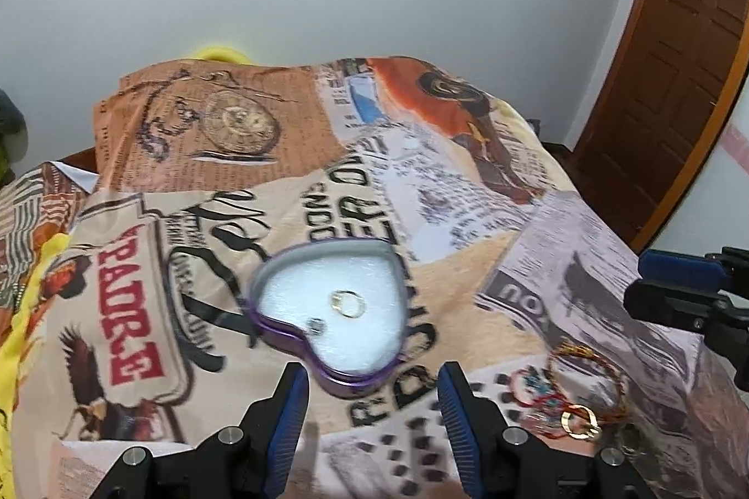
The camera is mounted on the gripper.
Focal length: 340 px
What's the z-distance of the purple heart-shaped box at <331, 311> from the camera? Tell me briefly.
I'd estimate 8.1 inches.
Tell me the width of the purple heart-shaped box at <331, 311> in the real world. Tell me briefly.
About 3.7 inches across.
Tell me the distance from the viewpoint to the printed blanket at <429, 196>. Tell me briefly.
The camera is 12.3 inches from the printed blanket at <429, 196>.
how far apart the printed blanket at <429, 196> and the purple heart-shaped box at <331, 311>
Tell me briefly.
Close to 6.5 inches.
